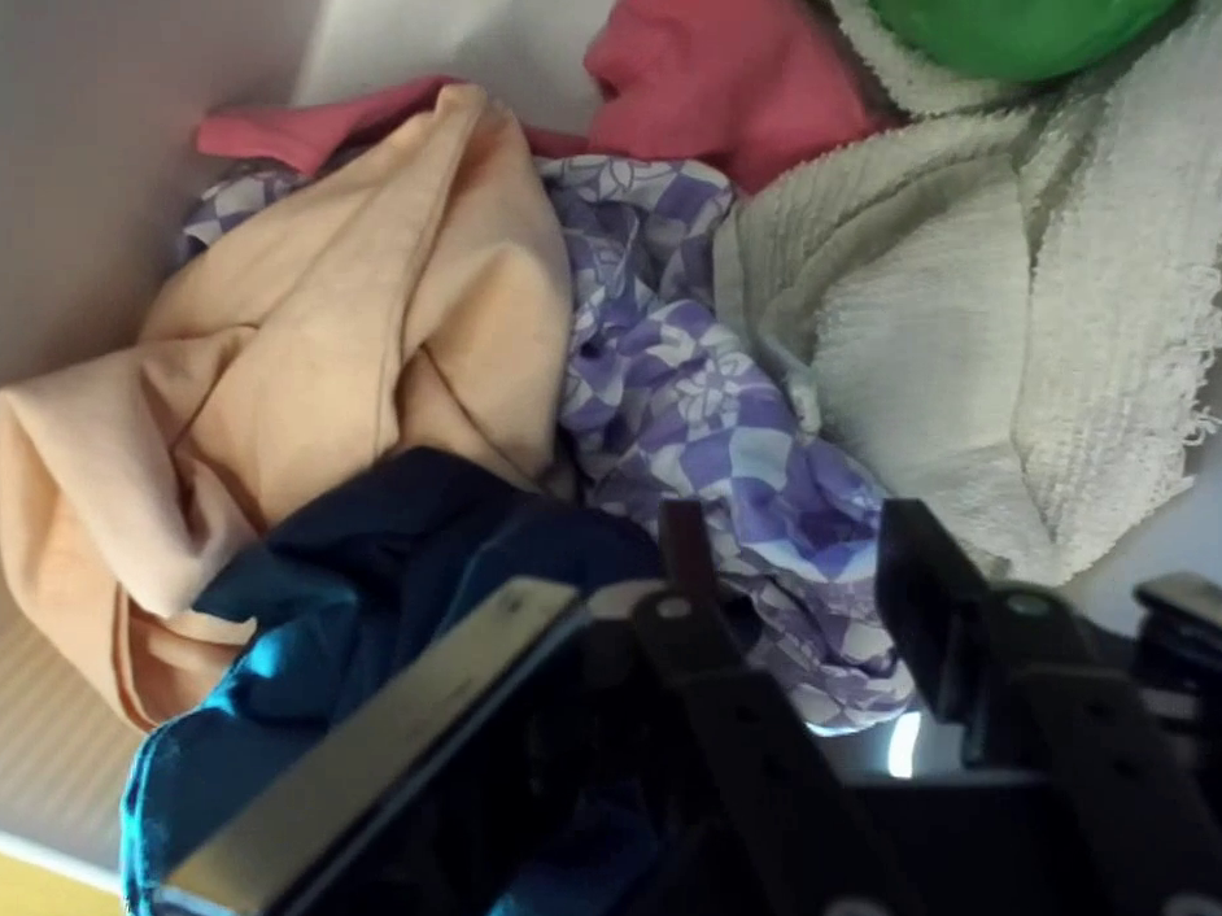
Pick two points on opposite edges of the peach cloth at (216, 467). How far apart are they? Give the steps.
Actual span ≈ 17.0 cm
Edges: (14, 601), (562, 239)
Apparent span = √((562 − 14)² + (601 − 239)²) = 657 px
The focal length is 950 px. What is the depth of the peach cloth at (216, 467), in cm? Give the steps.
Distance from the camera = focal length × actual span / apparent span = 950 × 17.0 / 657 = 24.6 cm
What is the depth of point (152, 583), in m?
0.229
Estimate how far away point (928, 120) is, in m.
0.277
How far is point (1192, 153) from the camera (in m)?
0.223
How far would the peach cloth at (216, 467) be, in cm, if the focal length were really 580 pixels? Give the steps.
Distance from the camera = focal length × actual span / apparent span = 580 × 17.0 / 657 = 15.0 cm
